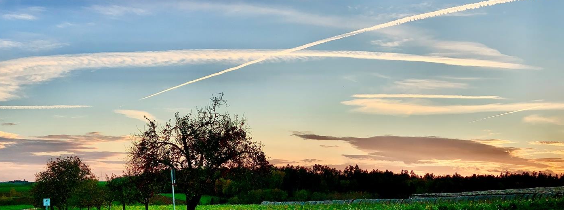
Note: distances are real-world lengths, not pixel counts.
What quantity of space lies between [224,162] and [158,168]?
4.04m

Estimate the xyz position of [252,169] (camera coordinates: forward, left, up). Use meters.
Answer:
(39.08, 1.85, -4.09)

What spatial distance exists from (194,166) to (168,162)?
5.29 ft

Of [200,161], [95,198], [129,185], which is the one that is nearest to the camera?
[200,161]

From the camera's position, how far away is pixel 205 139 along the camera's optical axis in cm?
3825

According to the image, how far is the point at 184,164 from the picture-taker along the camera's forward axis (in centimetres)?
3834

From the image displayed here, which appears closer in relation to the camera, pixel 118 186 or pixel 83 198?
pixel 118 186

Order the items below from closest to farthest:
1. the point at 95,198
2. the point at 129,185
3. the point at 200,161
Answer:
the point at 200,161 → the point at 129,185 → the point at 95,198

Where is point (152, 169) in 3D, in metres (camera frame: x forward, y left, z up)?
(38.14, 7.90, -3.99)

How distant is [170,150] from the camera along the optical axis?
38.4 meters

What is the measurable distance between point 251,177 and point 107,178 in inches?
1416

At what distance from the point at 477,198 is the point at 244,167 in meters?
30.5

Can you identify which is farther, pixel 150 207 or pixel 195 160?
pixel 150 207

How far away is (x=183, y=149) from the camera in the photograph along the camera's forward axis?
38360 millimetres

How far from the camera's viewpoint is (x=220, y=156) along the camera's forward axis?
3820 centimetres

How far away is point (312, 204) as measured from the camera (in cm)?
7681

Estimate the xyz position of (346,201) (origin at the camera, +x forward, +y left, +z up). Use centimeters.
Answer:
(7700, -825, -1225)

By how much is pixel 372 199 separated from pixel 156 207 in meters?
27.1

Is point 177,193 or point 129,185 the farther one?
point 129,185

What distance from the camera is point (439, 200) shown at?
191 ft

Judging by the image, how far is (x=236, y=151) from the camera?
1518 inches

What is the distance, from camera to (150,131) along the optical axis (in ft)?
126

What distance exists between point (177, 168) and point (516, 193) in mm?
39420
